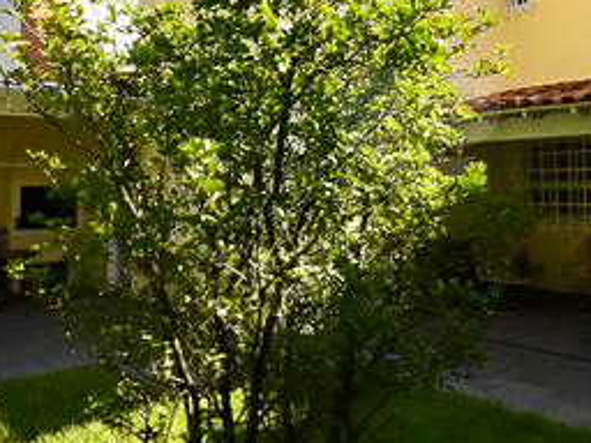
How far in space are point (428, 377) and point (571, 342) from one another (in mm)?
5824

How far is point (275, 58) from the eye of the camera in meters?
2.69

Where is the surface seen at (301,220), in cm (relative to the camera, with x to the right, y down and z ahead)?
(4, -1, 293)

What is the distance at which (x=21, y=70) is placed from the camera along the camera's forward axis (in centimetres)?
338

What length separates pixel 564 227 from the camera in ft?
34.6

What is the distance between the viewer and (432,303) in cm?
293

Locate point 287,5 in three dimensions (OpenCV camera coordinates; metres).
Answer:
(-0.03, -0.87, 2.74)

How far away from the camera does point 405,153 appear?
2787 millimetres

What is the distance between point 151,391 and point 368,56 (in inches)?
67.6

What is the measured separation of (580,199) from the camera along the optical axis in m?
10.3

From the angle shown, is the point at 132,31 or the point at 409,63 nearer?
the point at 409,63

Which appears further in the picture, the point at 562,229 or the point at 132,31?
the point at 562,229

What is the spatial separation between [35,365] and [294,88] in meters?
6.25

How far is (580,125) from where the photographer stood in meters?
7.14

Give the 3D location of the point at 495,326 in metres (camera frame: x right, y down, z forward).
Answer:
(2.63, 1.36, 8.95)

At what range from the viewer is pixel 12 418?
6243 mm

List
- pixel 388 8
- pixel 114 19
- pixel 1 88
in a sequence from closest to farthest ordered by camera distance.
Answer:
pixel 388 8 → pixel 114 19 → pixel 1 88

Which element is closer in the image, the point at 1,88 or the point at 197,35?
the point at 197,35

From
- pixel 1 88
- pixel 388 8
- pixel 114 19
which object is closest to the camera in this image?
pixel 388 8

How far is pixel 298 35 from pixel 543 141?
9.03 metres

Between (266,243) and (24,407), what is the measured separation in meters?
4.37

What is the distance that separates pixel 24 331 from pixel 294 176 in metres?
7.86

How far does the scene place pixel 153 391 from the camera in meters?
3.25
